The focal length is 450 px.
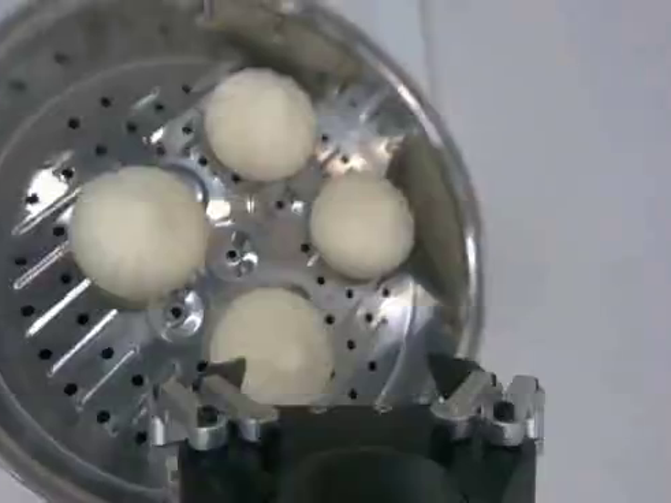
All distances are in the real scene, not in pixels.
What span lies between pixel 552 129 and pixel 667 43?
0.431 ft

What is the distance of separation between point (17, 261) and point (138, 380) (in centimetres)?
9.5

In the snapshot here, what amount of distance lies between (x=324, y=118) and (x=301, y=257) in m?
0.104

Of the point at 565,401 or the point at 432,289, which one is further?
the point at 565,401

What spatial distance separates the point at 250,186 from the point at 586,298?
12.93 inches

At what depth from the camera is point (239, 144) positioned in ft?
0.886

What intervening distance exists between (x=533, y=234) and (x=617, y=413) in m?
0.176

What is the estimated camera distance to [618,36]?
448mm

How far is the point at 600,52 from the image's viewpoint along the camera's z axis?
450mm

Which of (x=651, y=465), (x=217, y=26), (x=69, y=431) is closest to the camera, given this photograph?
(x=69, y=431)

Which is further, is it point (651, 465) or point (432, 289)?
point (651, 465)

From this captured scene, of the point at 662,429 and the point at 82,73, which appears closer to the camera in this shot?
the point at 82,73

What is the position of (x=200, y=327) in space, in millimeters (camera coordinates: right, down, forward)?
(-83, 46, 270)

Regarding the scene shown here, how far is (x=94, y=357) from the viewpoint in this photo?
0.244m

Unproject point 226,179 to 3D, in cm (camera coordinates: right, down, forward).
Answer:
(-7.3, -4.8, 29.5)

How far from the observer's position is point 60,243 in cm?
25.0

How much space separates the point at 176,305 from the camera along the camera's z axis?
0.878 ft

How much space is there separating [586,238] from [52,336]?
0.447m

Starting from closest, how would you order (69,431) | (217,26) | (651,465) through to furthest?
(69,431) < (217,26) < (651,465)

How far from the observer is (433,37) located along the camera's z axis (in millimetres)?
550

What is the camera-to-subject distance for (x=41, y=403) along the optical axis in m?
0.227

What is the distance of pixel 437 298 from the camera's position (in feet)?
0.953

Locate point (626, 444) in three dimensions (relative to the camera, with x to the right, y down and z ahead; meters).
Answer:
(0.251, 0.166, 0.387)
